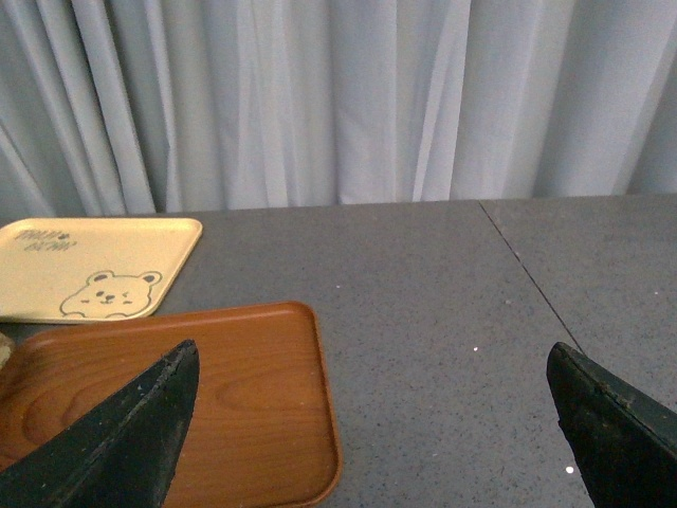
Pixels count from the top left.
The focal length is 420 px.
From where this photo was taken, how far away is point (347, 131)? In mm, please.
620 mm or so.
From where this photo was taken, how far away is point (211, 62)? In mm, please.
566 mm or so.
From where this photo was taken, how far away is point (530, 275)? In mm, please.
529 mm or so.
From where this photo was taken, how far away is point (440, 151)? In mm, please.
639 mm or so.
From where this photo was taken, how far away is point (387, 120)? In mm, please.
597 mm or so.
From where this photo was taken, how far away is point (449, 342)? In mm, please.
433 mm or so.
